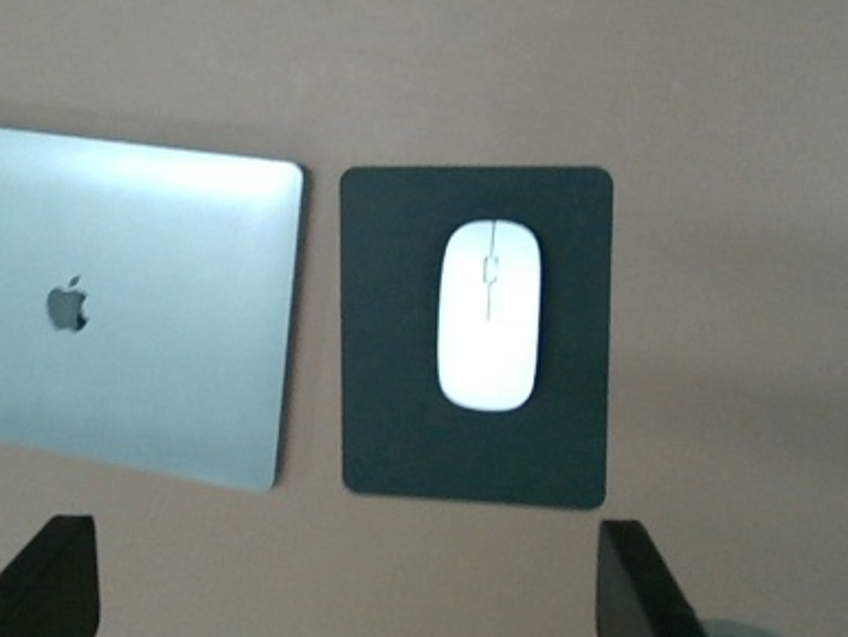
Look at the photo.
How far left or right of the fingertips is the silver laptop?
Left: 0.202 meters
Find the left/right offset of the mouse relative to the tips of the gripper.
Right: 0.062 meters
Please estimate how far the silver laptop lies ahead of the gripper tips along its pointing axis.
Approximately 0.393 meters
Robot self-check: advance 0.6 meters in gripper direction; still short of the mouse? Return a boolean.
False
